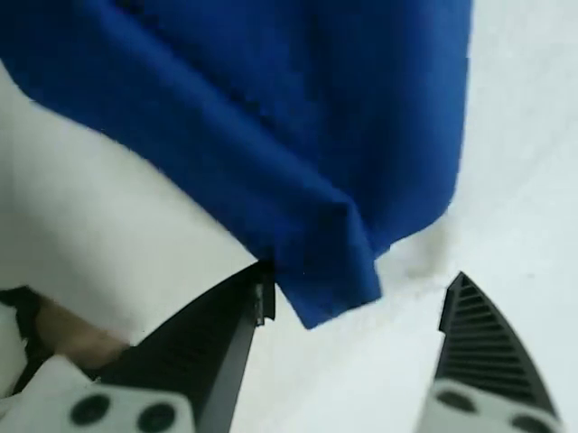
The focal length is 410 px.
Question: what depth is the surface at (559, 43) at
A. 22 centimeters B. 33 centimeters C. 15 centimeters D. 10 centimeters
Answer: D. 10 centimeters

Question: Of the surface at (94, 397) and the surface at (327, 251), which lies nearer to the camera?
A. the surface at (327, 251) B. the surface at (94, 397)
Answer: B. the surface at (94, 397)

Question: Next: the surface at (487, 82) or the surface at (398, 326), which is closer to the camera?
A. the surface at (398, 326) B. the surface at (487, 82)
Answer: B. the surface at (487, 82)

Question: What's farther from the viewpoint: the surface at (165, 146) or the surface at (35, 307)?
A. the surface at (165, 146) B. the surface at (35, 307)
Answer: B. the surface at (35, 307)

Question: distance the surface at (165, 146) and the surface at (398, 326)
A. 24 centimeters B. 15 centimeters C. 10 centimeters D. 38 centimeters
Answer: C. 10 centimeters

Question: Estimate the distance that separates the surface at (559, 43) and the surface at (94, 397).
A. 6 centimeters B. 13 centimeters
Answer: B. 13 centimeters

